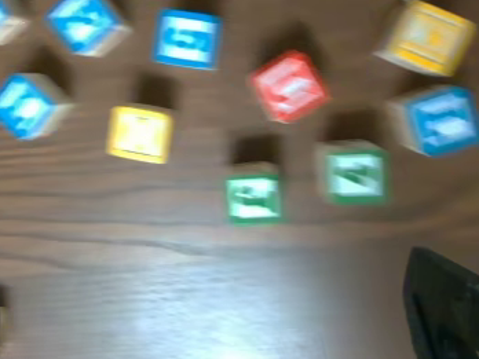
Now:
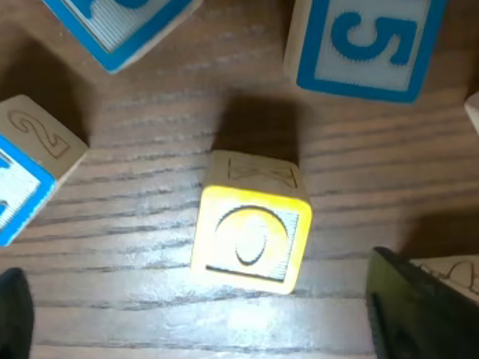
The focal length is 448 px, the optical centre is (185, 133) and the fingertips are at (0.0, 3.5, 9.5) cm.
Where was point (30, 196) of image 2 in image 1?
[44, 112]
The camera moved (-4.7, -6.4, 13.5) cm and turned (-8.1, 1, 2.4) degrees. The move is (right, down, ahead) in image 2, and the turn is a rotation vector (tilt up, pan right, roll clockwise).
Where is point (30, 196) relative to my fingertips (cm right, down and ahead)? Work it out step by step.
Same point in image 1: (44, 112)
Lens distortion: small
Without the rotation = (44, 112) rotated by (8.1, -1, -2.4) degrees = (31, 54)
Shift in y = 54 - 196 = -142 px
Pixels from centre = 54 - 133 = -79 px
Depth = (focal length · move down - pixels from centre · move ahead) / shift = (448 · (-6.4) - (-79) · 13.5) / (-142) = (-2867.2 - (-1066.5)) / (-142) = -1800.7 / (-142) = 12.7 cm
Right of the camera = (x - centre x) · depth / focal length = (30 - 185) · 12.7 / 448 = -4.4 cm
Down from the camera = (y - centre y) · depth / focal length = (196 - 133) · 12.7 / 448 = 1.8 cm
From the fingertips = (right, down, depth) - fingertips = (-4.4, 1.8, 12.7) - (0.0, 3.5, 9.5) = (-4.4, -1.7, 3.2) cm
Is that point where the fingertips would close? no
